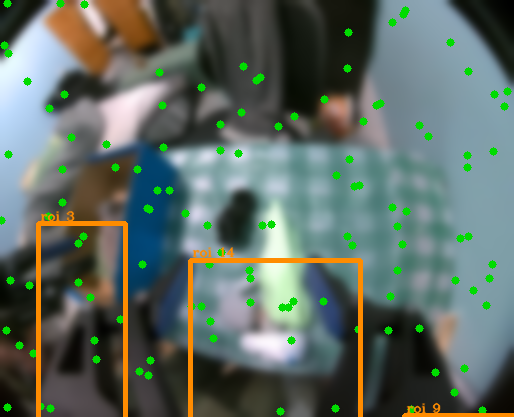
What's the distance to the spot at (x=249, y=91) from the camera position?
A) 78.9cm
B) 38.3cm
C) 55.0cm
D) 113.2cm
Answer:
C
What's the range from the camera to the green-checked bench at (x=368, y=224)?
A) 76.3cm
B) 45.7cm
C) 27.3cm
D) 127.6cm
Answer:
C
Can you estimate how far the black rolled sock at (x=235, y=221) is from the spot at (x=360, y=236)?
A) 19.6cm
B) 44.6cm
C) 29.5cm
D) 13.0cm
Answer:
A
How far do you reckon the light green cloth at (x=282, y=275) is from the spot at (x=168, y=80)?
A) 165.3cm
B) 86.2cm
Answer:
A
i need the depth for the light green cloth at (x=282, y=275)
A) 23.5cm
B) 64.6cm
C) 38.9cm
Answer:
A
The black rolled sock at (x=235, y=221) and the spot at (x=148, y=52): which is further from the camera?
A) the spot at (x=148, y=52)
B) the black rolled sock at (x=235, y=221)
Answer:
A
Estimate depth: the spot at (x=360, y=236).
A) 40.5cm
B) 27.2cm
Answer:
B
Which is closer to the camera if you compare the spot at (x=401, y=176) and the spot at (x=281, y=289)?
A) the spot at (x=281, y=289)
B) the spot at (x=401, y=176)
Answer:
A
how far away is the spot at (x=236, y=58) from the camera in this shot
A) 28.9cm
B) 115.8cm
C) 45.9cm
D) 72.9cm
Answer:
C
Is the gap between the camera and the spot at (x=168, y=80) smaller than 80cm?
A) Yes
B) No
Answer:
B
